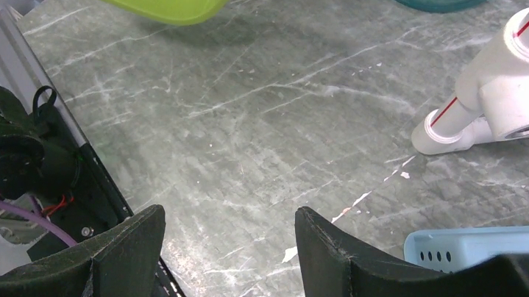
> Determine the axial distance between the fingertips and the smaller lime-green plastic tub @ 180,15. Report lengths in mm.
258
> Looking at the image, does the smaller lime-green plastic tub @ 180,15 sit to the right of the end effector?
Nope.
